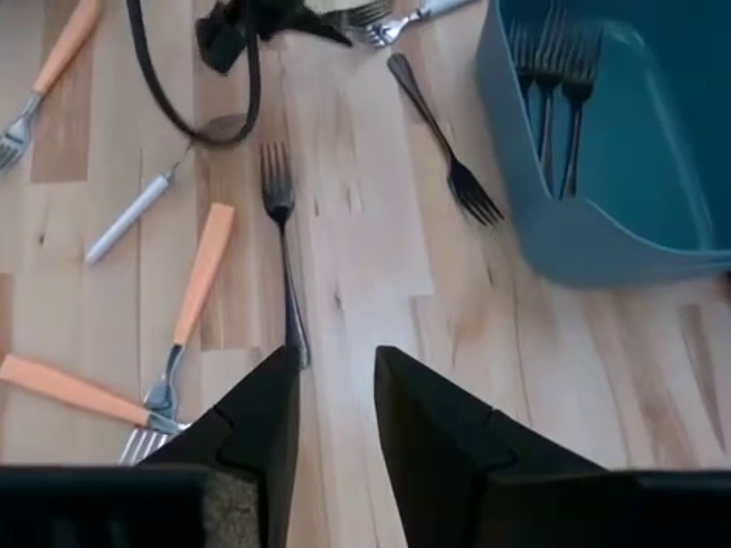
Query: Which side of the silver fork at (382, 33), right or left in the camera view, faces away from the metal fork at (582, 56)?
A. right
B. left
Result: B
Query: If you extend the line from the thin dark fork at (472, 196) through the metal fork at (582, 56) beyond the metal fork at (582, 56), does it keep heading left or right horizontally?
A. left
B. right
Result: B
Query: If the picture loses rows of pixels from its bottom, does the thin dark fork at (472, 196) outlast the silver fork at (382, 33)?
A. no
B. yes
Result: A
